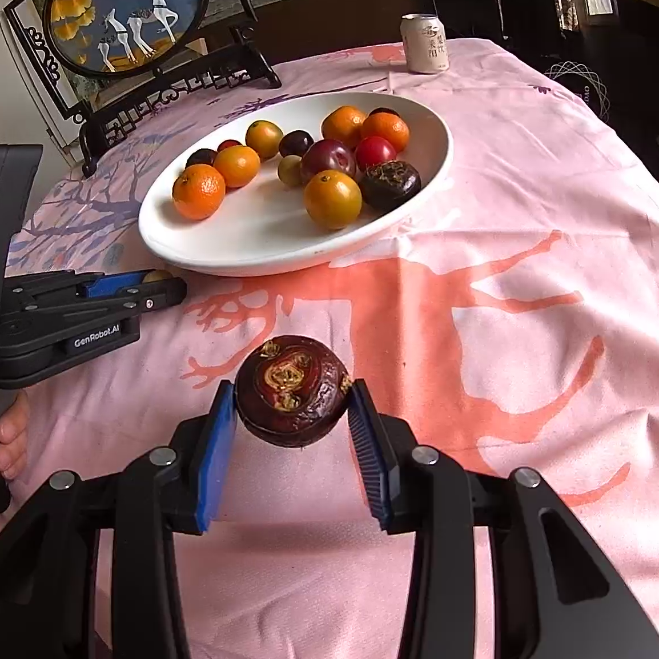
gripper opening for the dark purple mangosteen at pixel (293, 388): 3.7 centimeters
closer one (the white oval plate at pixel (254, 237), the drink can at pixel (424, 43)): The white oval plate
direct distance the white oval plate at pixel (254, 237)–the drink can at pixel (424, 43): 38.9 centimeters
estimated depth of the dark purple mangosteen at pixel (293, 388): 11.1 centimeters
